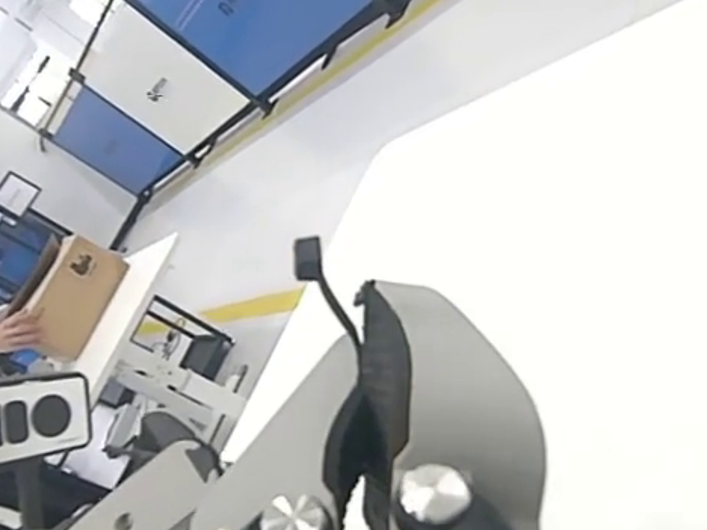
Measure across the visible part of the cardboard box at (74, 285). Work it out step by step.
Real span ≈ 27.6 cm
Opposite edges: (41, 345), (98, 245)
Span in pixels = sqrt((98 - 41)^2 + (345 - 245)^2) = 115 px
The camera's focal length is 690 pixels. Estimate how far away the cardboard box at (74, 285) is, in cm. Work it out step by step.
Depth = focal length * real span / span in pixels = 690 * 27.6 / 115 = 165.6 cm
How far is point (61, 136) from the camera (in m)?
4.808
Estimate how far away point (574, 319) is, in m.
0.392
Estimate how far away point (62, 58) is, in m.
4.750
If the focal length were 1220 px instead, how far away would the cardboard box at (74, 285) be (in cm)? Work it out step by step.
Depth = focal length * real span / span in pixels = 1220 * 27.6 / 115 = 292.8 cm
